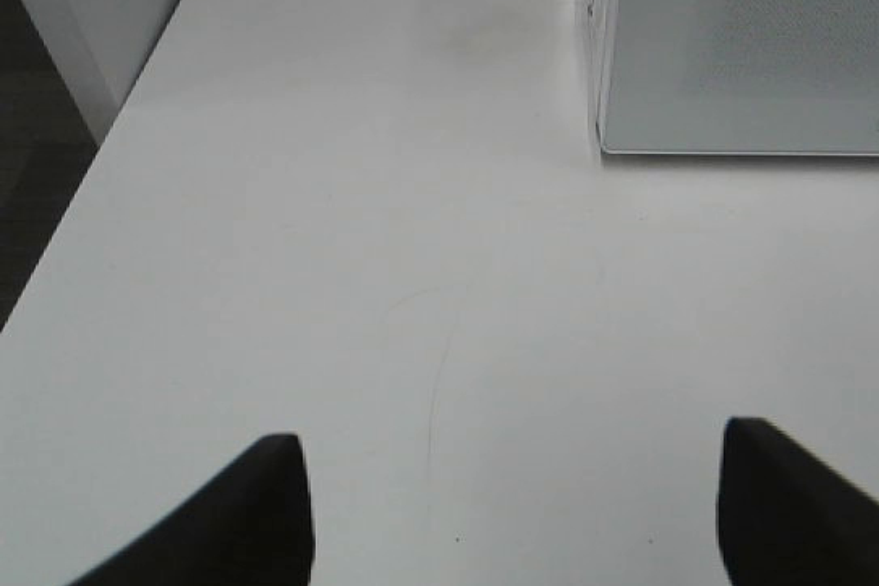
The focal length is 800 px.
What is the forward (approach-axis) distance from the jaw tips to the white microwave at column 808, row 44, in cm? Around 37 centimeters forward.
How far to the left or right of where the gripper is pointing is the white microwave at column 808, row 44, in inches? About 7 inches right.
